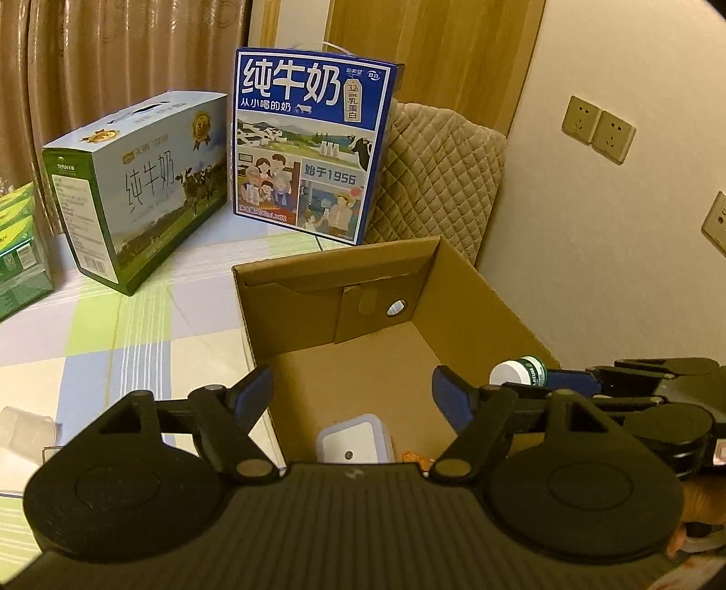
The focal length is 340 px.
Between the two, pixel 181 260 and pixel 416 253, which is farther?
pixel 181 260

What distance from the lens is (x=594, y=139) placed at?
525 millimetres

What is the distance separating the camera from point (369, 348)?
38.2 centimetres

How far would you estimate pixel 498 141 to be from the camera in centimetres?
64.9

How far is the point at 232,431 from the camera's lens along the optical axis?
0.073m

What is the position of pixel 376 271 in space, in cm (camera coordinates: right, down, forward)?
(2.1, -1.7, 32.3)

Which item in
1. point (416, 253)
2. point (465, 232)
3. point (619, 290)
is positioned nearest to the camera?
point (416, 253)

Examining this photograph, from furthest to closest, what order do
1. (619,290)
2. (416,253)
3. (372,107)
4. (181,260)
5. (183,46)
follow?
(183,46), (619,290), (181,260), (372,107), (416,253)

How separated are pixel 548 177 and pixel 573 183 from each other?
6.9 cm

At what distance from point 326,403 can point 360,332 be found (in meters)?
0.096

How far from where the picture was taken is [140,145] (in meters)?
0.311

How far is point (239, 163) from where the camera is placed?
18.83 inches

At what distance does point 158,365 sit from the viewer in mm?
316

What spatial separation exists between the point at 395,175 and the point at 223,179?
30.7 centimetres

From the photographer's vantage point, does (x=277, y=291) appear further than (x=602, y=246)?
No

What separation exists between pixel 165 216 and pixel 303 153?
212mm

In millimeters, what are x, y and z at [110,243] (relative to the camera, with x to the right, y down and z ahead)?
(-285, -53, 319)

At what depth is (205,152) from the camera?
0.448 metres

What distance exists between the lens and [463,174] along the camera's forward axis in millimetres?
659

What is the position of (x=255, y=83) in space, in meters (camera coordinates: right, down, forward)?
(-0.137, -0.283, 0.391)

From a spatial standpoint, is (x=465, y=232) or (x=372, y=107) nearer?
(x=372, y=107)

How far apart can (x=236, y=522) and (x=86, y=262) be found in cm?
47.0

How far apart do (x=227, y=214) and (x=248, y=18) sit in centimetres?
91.3
